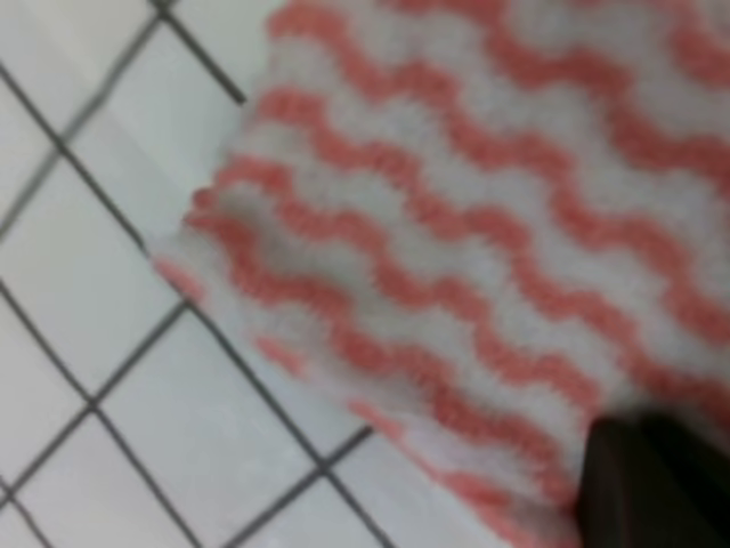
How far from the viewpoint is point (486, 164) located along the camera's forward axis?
0.132 metres

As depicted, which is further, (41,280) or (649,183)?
(41,280)

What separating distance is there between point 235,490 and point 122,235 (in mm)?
63

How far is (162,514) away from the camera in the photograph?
168 millimetres

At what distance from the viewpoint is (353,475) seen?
150 millimetres

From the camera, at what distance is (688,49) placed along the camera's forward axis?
11.3 centimetres

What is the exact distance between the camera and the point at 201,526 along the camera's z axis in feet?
0.543

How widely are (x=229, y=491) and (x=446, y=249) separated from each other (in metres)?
0.076

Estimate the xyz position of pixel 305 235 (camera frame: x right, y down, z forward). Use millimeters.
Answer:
(-10, -12, 145)

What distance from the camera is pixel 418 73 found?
0.134 metres

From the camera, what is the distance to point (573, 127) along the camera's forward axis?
12.6 cm

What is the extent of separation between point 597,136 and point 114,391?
0.390 feet

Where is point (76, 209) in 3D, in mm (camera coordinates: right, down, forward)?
(-62, -19, 157)

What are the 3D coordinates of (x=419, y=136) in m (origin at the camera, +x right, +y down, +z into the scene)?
(0.013, -0.031, 0.136)

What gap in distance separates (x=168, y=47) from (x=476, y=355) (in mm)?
88

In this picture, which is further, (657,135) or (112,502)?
(112,502)

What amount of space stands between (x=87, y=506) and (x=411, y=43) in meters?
0.135

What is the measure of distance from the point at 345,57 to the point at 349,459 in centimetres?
8.3

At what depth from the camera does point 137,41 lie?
14.4 centimetres

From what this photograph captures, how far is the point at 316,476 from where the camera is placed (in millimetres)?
153

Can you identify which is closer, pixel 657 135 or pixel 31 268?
pixel 657 135
